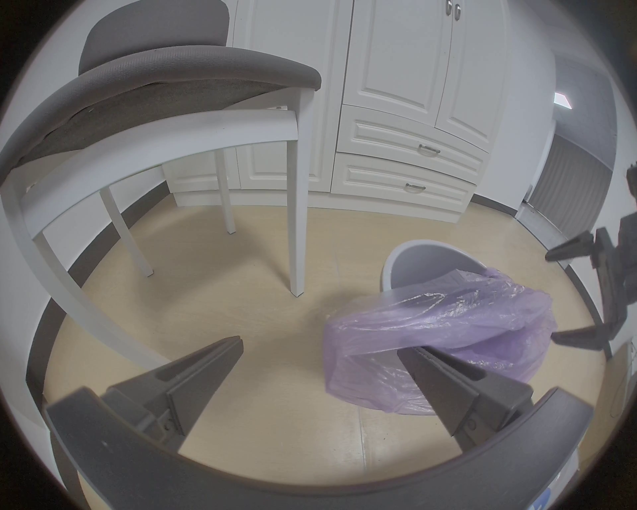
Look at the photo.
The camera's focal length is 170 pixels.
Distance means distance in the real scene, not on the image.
The distance from point (294, 208) to point (181, 202) is 32.6 inches.
The depth of point (272, 291) is 17.2 inches.
Between point (437, 146) and point (294, 208), the one more in the foreground is point (294, 208).
Point (205, 187) is at a depth of 26.7 inches.
When point (183, 215) and point (456, 214) are compared by camera distance, the farther is point (456, 214).
From where the picture was taken, point (181, 202) is about 28.4 inches away.
